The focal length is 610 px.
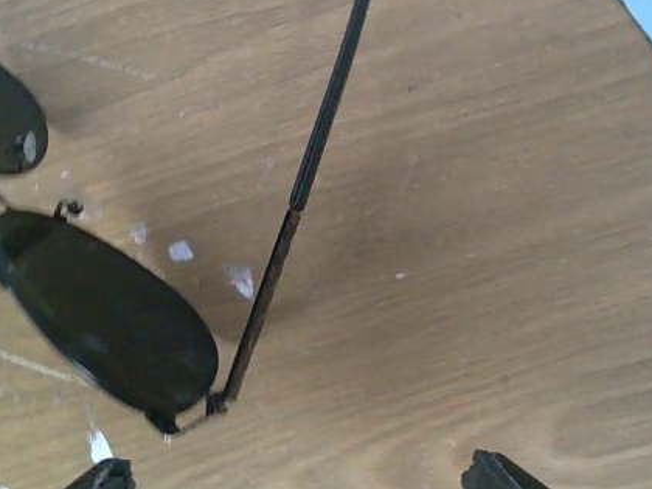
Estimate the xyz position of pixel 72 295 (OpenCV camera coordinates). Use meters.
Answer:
(-0.053, 0.011, 0.125)

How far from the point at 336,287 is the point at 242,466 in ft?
0.18

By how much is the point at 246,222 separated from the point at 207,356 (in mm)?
51

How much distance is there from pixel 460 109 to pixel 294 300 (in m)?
0.07

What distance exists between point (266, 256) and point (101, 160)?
2.34 inches

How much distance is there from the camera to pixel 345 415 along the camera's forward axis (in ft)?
0.53

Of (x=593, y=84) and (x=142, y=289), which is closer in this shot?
(x=142, y=289)

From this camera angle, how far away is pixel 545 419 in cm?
15.4

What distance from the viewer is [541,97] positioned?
168 mm

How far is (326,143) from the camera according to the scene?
0.568ft

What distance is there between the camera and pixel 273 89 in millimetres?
178

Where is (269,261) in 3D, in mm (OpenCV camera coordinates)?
(-16, 5, 169)

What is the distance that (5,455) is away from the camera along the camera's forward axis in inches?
6.68

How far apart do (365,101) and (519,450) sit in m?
0.10

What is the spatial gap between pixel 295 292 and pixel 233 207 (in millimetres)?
31

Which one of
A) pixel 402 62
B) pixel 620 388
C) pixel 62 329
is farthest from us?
pixel 402 62

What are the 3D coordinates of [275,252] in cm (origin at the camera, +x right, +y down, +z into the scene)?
(-1.4, 0.2, 17.0)

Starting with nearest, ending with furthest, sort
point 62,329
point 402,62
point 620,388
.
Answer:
point 62,329, point 620,388, point 402,62

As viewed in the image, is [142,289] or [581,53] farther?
[581,53]

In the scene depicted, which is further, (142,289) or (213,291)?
(213,291)

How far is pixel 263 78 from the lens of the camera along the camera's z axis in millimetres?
179

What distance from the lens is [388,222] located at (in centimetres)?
16.7

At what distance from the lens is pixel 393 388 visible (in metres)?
0.16
